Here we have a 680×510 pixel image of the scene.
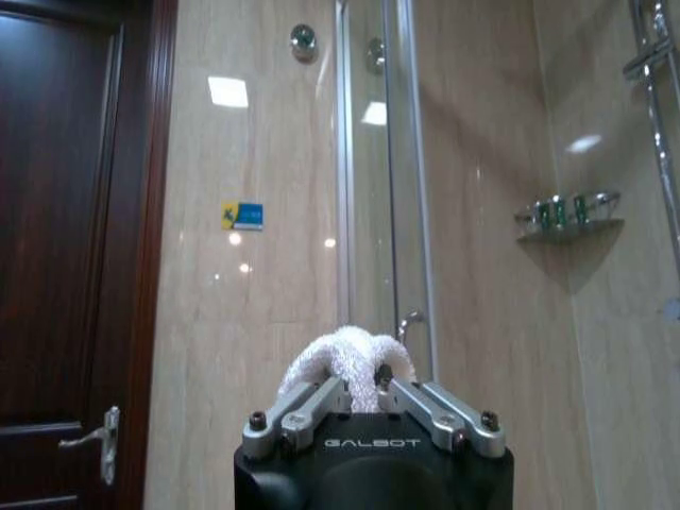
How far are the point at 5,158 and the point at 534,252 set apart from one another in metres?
1.675

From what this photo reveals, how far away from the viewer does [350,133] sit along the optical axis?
3.617 feet

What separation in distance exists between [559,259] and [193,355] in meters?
1.229

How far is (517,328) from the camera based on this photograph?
3.838ft

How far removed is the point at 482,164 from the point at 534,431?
69.1cm

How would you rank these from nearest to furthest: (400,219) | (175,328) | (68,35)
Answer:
(400,219)
(175,328)
(68,35)

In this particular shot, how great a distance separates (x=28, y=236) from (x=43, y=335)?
217 mm

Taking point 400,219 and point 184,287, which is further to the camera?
point 184,287

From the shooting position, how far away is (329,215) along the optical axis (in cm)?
107.2

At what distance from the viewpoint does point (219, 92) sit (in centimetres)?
107.0

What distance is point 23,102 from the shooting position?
1.032 meters

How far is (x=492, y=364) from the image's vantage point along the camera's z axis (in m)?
1.122

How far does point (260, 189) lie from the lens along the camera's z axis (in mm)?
1039

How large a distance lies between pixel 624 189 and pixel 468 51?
625mm

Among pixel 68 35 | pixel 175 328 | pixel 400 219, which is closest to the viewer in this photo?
pixel 400 219

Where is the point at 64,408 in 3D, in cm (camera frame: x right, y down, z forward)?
(-73.9, 29.4, 90.2)

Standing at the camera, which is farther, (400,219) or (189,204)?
(189,204)

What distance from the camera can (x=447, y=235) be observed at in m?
1.174

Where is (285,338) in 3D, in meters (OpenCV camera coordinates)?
(-0.171, 0.165, 0.971)

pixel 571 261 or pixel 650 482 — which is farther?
pixel 571 261

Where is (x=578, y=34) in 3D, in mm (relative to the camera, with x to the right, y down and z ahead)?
(818, -595, 1236)

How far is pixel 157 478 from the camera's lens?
844 mm

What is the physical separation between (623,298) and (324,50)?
110.6 centimetres
